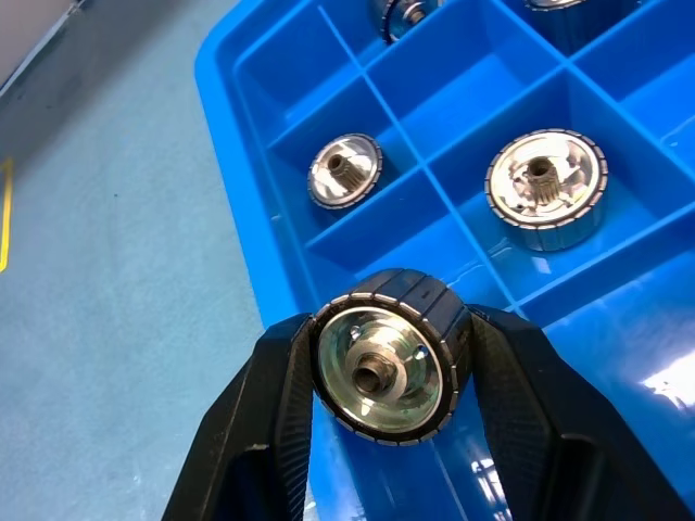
Q1. Depth reading at the roller seen at (x=389, y=369)?
A1. 3.7 in

Q2. Distance from camera to the surface at (x=43, y=126) minus distance to the surface at (x=131, y=165): what is it?
A2. 3.8 in

Q3. closest to cam between the surface at (x=518, y=347) and the surface at (x=126, y=409)?
A3. the surface at (x=518, y=347)

Q4. Let me know the depth of the surface at (x=635, y=334).
A4. 4.9 in

Q5. The surface at (x=43, y=126) to the roller seen at (x=389, y=369), how far?
A5. 17.8 in

